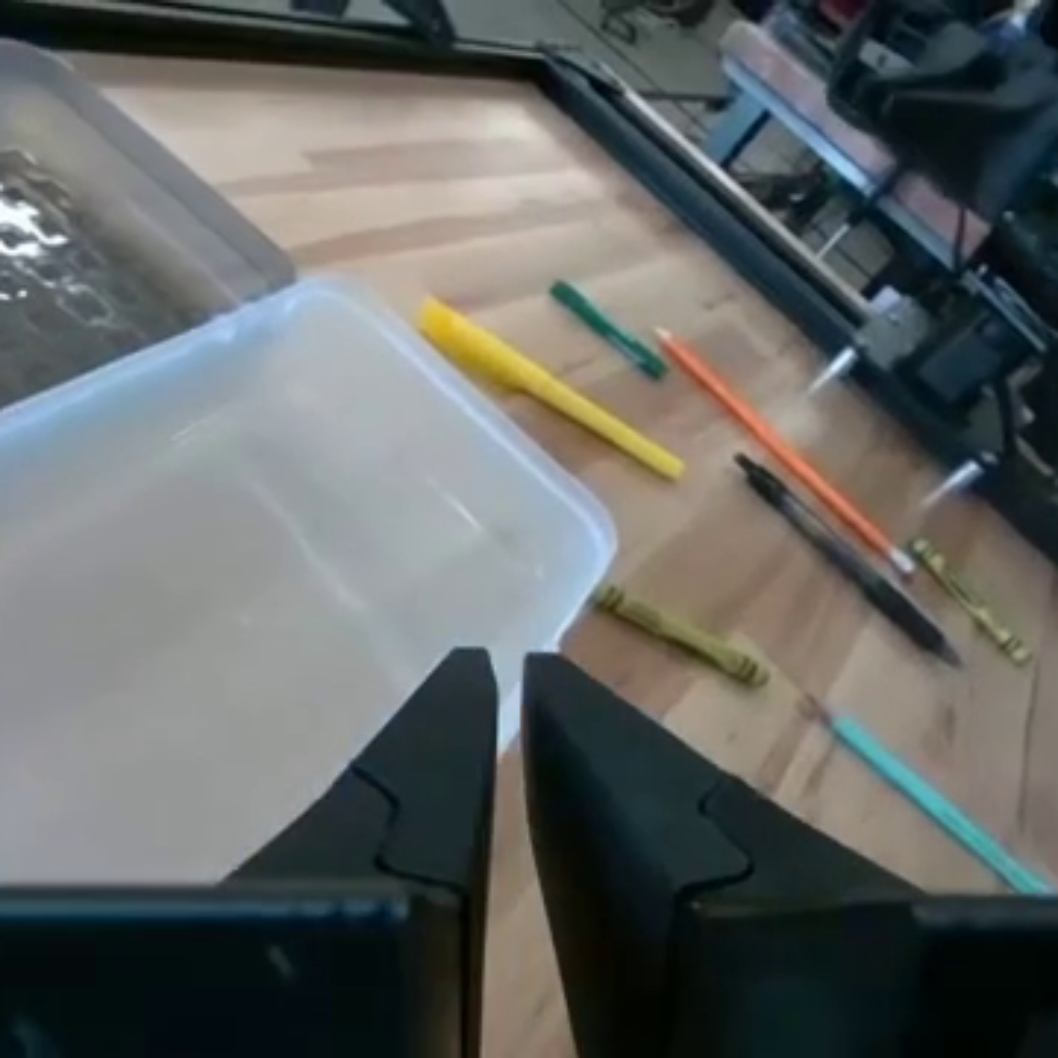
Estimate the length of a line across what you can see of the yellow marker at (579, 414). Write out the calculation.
Real size ≈ 13.7 cm
Edges: (421, 315), (677, 475)
Apparent size = √((677 - 421)² + (475 - 315)²) = 302 px
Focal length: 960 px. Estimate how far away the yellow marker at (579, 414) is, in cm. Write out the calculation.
Distance from the camera = focal length · real size / apparent size = 960 · 13.7 / 302 = 43.5 cm
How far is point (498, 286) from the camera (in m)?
0.473
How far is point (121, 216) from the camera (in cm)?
34.4
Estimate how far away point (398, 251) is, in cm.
44.3
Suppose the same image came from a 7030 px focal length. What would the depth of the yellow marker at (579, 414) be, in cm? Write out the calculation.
Distance from the camera = focal length · real size / apparent size = 7030 · 13.7 / 302 = 318.9 cm
